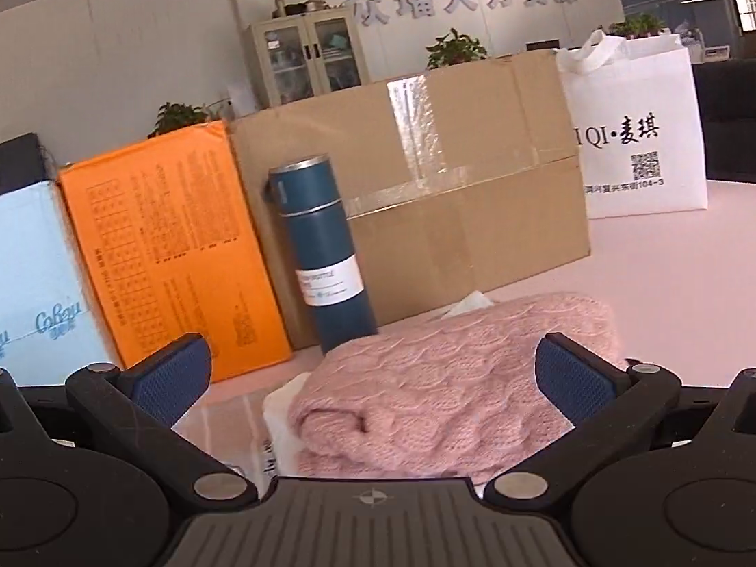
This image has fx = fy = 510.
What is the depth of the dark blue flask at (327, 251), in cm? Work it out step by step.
Physical span ≈ 6.3 cm
Endpoints: (292, 262), (353, 244)
Span in pixels = √((353 - 292)² + (262 - 244)²) = 64 px
Distance from the camera = focal length × physical span / span in pixels = 510 × 6.3 / 64 = 50.2 cm
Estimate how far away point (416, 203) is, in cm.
58.9
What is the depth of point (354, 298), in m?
0.512
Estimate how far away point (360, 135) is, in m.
0.566
